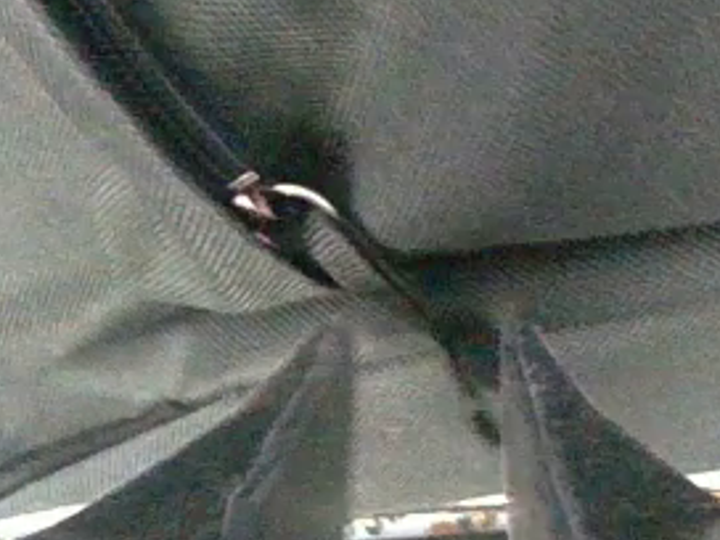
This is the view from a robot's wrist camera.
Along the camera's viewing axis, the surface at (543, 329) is 0.159 m out.
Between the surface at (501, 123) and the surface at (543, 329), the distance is 0.041 m.
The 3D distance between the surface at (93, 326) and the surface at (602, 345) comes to 0.083 m.
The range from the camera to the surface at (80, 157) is 0.152 m.
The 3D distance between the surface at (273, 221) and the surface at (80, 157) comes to 0.029 m.
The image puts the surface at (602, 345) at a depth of 0.161 m.
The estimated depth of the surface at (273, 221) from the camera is 0.150 m.
